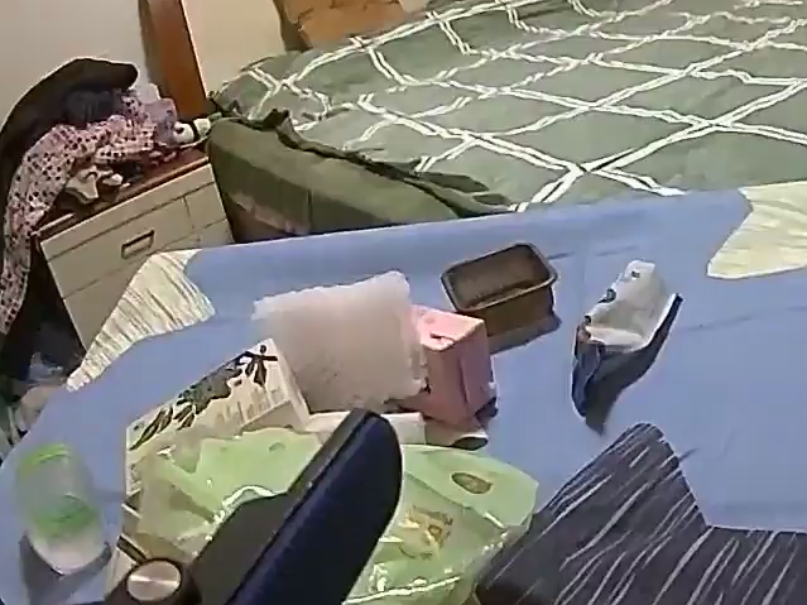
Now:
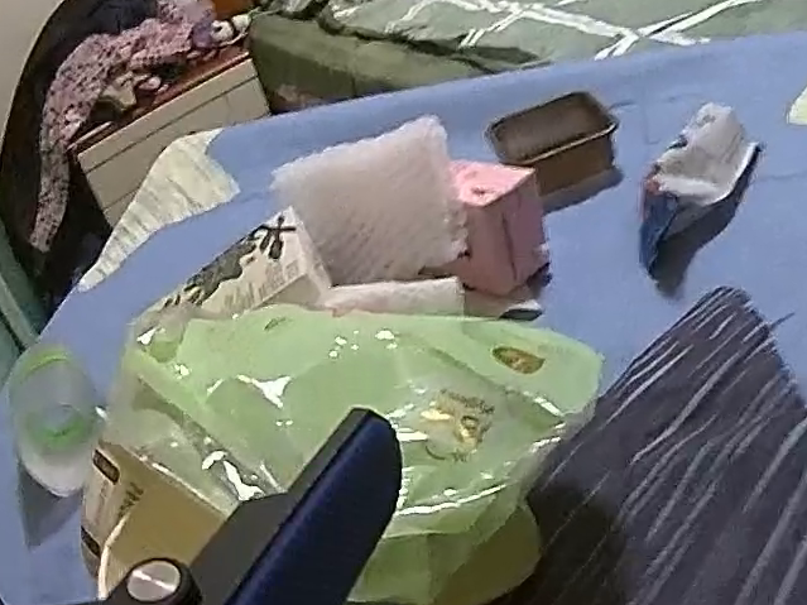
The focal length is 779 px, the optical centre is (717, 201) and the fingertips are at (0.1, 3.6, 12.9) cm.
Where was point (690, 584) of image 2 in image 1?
out of view
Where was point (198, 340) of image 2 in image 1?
[213, 457]
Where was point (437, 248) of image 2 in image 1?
[401, 383]
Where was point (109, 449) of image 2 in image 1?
[141, 539]
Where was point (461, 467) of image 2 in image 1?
[428, 564]
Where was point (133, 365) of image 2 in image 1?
[164, 473]
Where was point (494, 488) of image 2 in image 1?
[453, 578]
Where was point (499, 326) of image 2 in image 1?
[455, 455]
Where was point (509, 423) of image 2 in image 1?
[464, 533]
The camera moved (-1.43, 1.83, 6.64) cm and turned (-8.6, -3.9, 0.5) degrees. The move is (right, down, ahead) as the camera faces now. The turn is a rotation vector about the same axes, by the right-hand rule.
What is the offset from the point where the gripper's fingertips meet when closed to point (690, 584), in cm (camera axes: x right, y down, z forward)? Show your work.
Match in image 1: out of view, so can't triangulate
Depth ≈ 22.7 cm
Right of the camera ≈ -0.9 cm
Down from the camera ≈ 12.2 cm
From the fingertips = (right, down, depth) − fingertips = (-0.9, 12.2, 22.7) − (0.1, 3.6, 12.9) = (-1.0, 8.6, 9.8) cm
Would closing now pinch that exact spot? no
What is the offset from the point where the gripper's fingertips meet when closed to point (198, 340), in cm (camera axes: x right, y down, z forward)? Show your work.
Match in image 1: (213, 457)
Lens distortion: too large to triangulate
Depth ≈ 19.5 cm
Right of the camera ≈ -15.7 cm
Down from the camera ≈ 4.2 cm
From the fingertips = (right, down, depth) − fingertips = (-15.7, 4.2, 19.5) − (0.1, 3.6, 12.9) = (-15.8, 0.6, 6.6) cm
Would closing now pinch that exact spot? no
